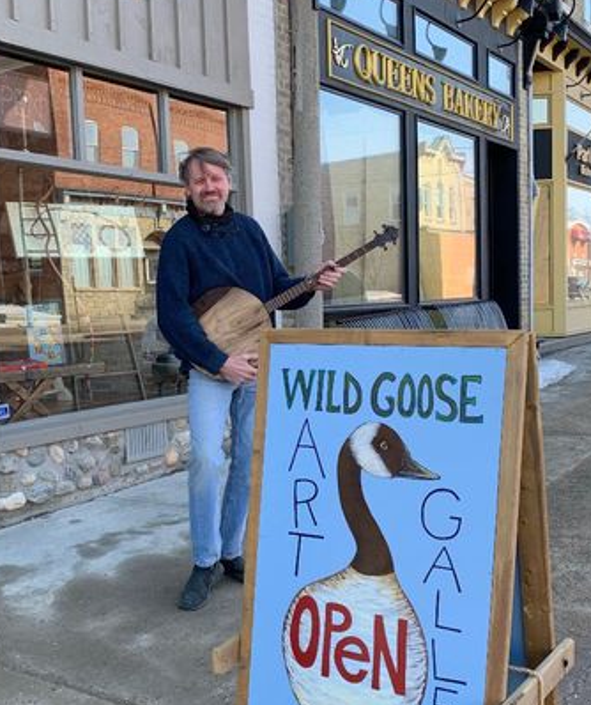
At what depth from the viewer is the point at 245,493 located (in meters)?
3.54

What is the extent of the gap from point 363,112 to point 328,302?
186 centimetres

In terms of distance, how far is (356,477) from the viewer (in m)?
2.11

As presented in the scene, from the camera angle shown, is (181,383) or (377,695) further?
(181,383)

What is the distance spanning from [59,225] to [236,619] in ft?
9.41

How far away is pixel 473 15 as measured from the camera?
9.58m

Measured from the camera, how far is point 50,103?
4931 mm

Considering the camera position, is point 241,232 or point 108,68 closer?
point 241,232

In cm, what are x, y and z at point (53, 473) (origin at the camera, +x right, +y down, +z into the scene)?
(-143, 72, 488)

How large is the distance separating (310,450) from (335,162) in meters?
5.78

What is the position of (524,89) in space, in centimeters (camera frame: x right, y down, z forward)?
(313, -360, 1132)

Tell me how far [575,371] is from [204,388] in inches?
338

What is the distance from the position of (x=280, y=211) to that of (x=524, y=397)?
4.95 meters

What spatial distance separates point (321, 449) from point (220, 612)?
5.09ft

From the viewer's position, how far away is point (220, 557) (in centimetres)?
362

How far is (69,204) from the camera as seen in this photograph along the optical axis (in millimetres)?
5166

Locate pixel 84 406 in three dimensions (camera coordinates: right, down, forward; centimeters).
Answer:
(-136, 35, 529)

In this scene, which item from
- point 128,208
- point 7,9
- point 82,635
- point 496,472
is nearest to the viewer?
point 496,472

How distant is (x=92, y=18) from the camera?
4.96 metres

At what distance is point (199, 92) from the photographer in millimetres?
5779

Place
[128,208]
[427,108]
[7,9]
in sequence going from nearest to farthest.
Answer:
[7,9], [128,208], [427,108]

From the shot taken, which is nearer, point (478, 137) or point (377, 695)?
point (377, 695)

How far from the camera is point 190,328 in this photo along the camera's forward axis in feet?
10.6
